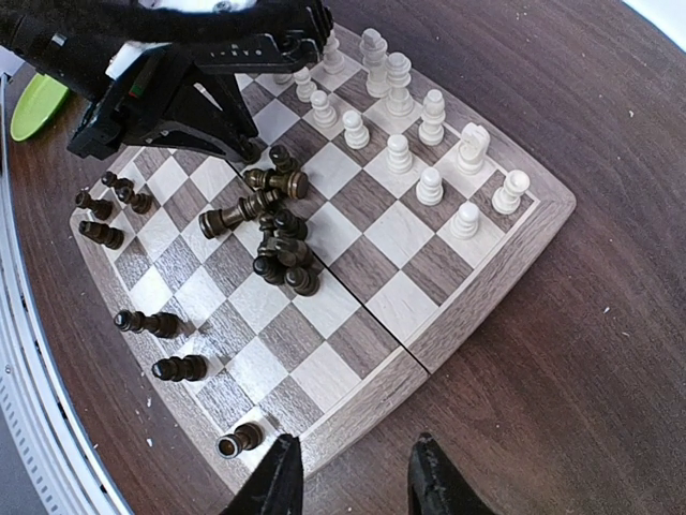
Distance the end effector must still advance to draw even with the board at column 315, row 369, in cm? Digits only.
9.4
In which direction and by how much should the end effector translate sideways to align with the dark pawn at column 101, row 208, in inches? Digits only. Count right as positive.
-7.8
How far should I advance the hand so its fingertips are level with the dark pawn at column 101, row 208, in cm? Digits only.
17.3
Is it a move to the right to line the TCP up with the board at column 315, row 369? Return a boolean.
False
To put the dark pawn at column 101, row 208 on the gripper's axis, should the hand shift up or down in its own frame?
up
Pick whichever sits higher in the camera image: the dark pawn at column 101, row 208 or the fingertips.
The dark pawn at column 101, row 208
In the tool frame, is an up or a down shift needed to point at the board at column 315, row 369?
down
